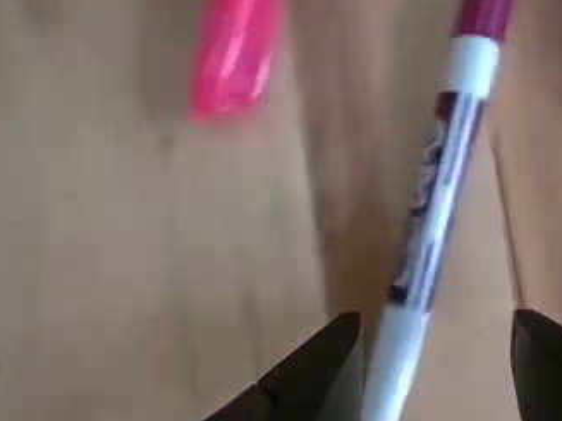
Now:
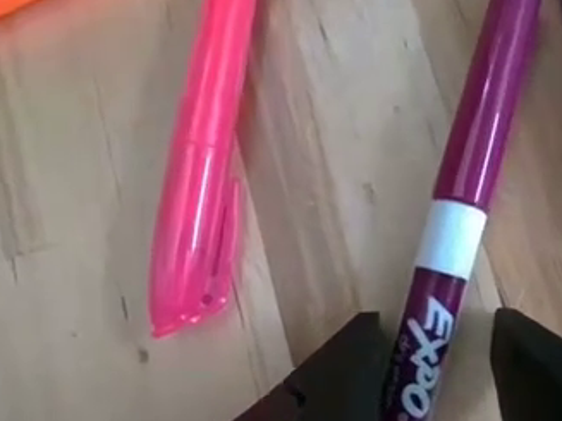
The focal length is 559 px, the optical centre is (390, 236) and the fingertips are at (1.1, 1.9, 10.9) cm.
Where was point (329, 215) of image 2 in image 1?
[355, 46]
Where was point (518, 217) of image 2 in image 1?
[513, 71]
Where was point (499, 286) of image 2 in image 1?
[493, 133]
